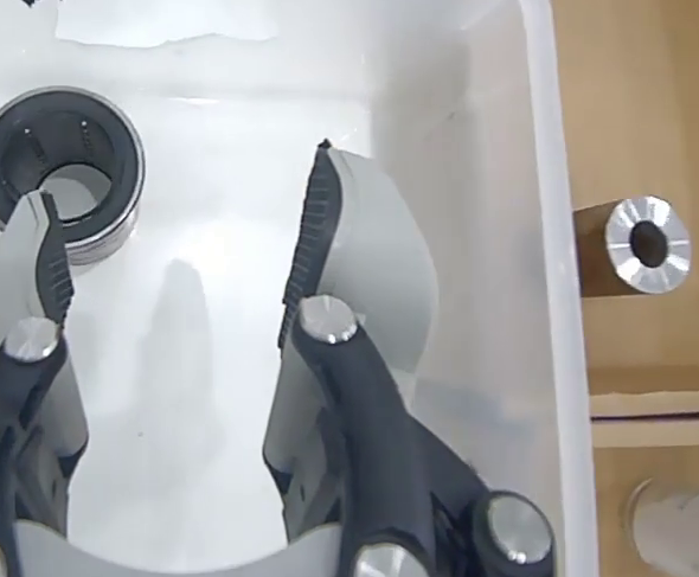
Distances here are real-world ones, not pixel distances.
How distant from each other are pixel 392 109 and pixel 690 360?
7.38 inches

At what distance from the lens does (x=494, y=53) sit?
187 millimetres

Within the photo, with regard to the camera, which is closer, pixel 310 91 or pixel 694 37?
pixel 310 91

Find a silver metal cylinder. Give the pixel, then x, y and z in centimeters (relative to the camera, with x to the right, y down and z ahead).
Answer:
(639, 245), at (11.1, -1.8, 25.0)

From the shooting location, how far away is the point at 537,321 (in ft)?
0.584

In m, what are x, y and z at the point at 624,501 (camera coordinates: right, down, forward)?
(0.118, 0.093, 0.295)

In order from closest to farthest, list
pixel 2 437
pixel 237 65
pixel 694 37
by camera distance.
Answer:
pixel 2 437 < pixel 237 65 < pixel 694 37

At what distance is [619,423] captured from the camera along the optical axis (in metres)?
0.216

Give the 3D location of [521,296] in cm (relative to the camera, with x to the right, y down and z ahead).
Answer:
(4.8, 0.2, 18.3)

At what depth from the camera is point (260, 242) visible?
241 mm

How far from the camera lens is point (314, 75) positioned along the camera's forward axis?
0.228m

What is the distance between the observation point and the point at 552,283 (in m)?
0.174

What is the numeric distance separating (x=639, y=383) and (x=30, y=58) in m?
0.264

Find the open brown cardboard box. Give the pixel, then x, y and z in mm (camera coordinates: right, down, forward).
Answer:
[590, 6], at (124, -144, 303)

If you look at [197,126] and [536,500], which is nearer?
[536,500]

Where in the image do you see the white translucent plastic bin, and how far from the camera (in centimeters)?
[552,126], 17.7 centimeters

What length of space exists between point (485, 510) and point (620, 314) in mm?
242

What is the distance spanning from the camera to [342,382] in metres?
0.085

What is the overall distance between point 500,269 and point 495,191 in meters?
0.025

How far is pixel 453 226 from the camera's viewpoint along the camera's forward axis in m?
0.214
